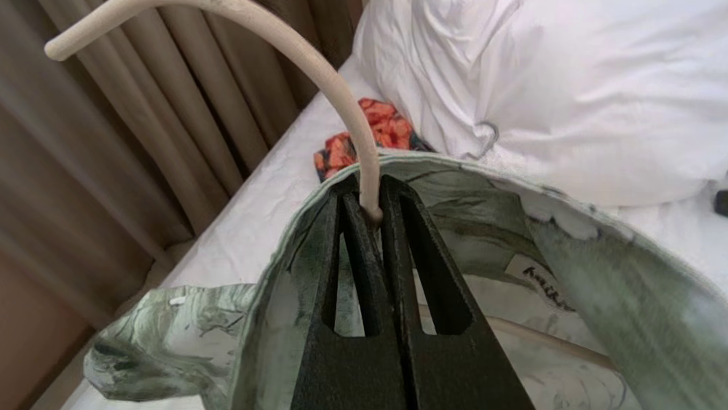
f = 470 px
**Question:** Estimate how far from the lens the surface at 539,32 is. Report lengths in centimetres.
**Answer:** 85.9 centimetres.

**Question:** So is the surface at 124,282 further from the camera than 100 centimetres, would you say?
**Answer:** Yep.

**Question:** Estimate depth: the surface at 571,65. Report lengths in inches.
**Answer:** 32.9 inches.

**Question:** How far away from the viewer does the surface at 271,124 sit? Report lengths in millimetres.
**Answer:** 2023 millimetres.

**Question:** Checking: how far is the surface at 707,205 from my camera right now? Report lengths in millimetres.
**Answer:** 906 millimetres.

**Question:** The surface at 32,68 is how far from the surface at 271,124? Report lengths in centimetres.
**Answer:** 89.2 centimetres.

